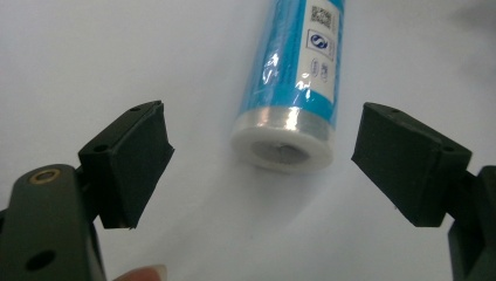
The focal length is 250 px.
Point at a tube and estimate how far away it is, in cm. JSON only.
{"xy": [293, 88], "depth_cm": 13.5}
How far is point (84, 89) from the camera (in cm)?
18.4
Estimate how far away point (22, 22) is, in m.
0.202
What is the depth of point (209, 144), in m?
0.178
